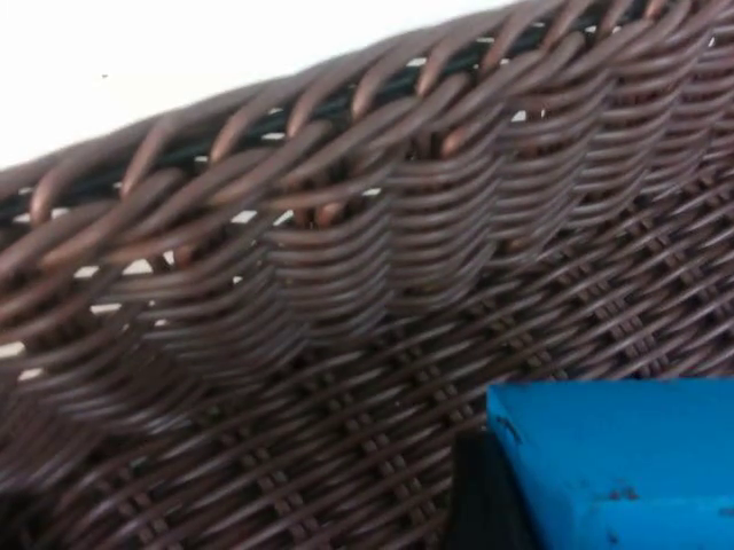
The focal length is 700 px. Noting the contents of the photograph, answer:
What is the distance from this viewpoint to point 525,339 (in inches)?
6.45

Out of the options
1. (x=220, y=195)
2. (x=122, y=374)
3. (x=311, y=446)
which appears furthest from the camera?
(x=311, y=446)

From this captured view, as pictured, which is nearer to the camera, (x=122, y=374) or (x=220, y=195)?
(x=220, y=195)

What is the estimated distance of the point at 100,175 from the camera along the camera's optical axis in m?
0.095

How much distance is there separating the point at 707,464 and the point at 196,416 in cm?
9.4

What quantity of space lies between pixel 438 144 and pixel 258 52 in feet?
0.274

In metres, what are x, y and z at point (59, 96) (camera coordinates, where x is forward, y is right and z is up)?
(0.166, -0.073, 0.045)

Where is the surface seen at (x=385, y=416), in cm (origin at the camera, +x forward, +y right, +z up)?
(15.0, 0.3, -2.7)

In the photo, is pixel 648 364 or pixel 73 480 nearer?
pixel 73 480

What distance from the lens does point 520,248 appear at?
0.533ft

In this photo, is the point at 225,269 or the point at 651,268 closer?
the point at 225,269

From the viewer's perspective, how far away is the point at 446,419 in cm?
15.4

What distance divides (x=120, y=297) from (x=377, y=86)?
50mm

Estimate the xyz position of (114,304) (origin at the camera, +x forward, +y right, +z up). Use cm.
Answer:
(10.8, -3.9, -0.2)

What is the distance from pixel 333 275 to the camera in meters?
0.131

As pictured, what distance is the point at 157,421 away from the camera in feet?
0.449

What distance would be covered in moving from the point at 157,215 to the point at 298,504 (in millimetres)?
71

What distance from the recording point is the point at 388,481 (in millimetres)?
147

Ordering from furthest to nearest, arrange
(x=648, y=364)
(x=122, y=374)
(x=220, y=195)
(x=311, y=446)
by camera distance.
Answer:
(x=648, y=364)
(x=311, y=446)
(x=122, y=374)
(x=220, y=195)

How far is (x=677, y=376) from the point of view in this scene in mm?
168

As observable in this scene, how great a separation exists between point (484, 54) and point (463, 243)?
0.141 ft

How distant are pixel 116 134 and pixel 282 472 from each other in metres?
0.076

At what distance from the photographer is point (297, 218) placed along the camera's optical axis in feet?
0.375
